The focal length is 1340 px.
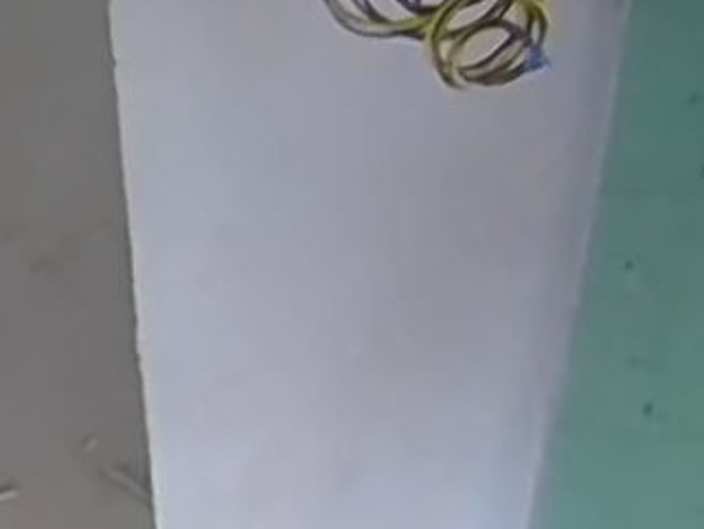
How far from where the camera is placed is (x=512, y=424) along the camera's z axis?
5.210 feet

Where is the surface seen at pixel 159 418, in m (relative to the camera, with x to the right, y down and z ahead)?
(-0.241, 0.192, 1.679)

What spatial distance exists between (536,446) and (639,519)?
0.14 m

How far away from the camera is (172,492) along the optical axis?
1760 millimetres

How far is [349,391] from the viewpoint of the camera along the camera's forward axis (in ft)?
5.28

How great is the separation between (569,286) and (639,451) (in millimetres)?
246

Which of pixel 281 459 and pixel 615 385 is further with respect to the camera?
pixel 281 459

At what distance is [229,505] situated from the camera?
5.820 feet

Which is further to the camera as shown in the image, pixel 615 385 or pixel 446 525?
pixel 446 525

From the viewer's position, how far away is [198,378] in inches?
63.55

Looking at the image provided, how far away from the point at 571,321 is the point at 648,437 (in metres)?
0.18

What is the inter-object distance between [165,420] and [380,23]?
2.488ft

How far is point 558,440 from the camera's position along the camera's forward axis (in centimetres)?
158.6

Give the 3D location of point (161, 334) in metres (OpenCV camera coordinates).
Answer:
(-0.224, 0.083, 1.571)

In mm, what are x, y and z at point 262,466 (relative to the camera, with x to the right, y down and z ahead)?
(-115, 256, 1722)

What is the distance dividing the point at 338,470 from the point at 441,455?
13.8cm

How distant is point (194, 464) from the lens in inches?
67.97

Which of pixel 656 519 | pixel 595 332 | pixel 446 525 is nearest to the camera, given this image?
pixel 595 332

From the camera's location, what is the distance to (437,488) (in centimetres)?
171.4

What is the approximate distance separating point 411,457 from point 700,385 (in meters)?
0.38

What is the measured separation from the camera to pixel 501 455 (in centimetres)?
164.4

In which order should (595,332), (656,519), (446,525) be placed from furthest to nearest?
(446,525) > (656,519) > (595,332)
